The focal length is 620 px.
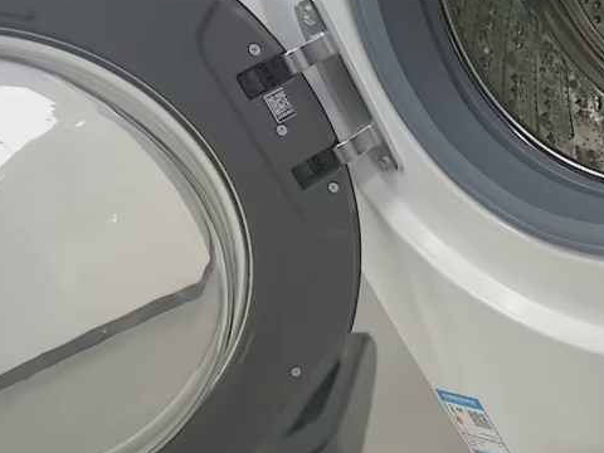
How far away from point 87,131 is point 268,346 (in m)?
0.19

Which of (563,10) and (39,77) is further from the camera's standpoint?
(563,10)

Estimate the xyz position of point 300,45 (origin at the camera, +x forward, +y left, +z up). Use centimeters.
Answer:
(48.3, 0.0, 13.4)

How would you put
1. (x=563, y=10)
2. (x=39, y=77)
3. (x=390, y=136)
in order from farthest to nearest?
(x=563, y=10), (x=390, y=136), (x=39, y=77)

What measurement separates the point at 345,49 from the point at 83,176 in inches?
7.57

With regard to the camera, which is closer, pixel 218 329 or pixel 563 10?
pixel 218 329

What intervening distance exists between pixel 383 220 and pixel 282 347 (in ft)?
0.44

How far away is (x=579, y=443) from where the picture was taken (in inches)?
19.82

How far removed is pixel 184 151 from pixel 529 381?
33.0cm

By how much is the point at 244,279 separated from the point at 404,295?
0.556 feet

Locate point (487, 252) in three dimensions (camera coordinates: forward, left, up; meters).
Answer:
(0.475, -0.144, -0.021)

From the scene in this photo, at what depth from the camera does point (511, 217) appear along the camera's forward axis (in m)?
0.43

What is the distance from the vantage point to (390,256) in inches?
21.89

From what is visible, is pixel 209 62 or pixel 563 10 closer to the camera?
pixel 209 62

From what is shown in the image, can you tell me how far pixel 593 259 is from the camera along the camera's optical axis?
40.0 cm

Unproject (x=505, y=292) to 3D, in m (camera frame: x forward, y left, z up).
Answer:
(0.478, -0.160, -0.054)

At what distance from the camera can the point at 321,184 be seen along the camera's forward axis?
48.0 cm

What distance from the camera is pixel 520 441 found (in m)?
0.57

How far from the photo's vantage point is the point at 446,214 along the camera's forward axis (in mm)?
487

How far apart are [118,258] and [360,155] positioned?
0.19 meters

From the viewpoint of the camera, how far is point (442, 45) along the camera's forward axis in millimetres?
455

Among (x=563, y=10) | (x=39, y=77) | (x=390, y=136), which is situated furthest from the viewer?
(x=563, y=10)

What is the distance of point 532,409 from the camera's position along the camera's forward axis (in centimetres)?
52.8
